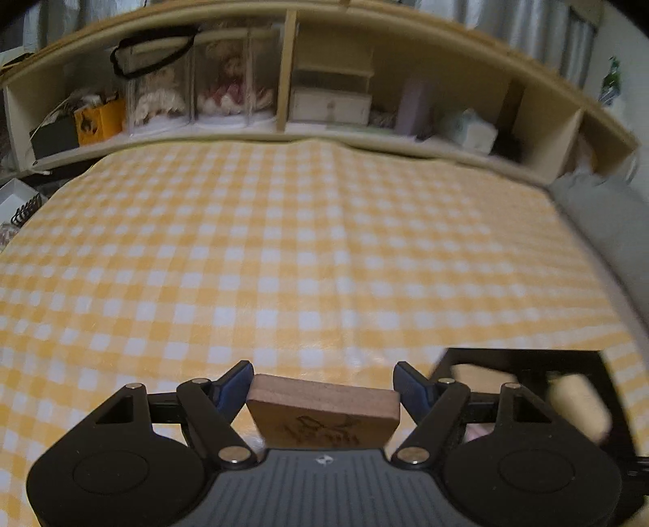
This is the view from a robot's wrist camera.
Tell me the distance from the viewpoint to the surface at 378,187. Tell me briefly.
Roughly 441 mm.
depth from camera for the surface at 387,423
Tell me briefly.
109 mm from the camera.
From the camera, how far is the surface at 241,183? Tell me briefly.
The depth is 399 mm.
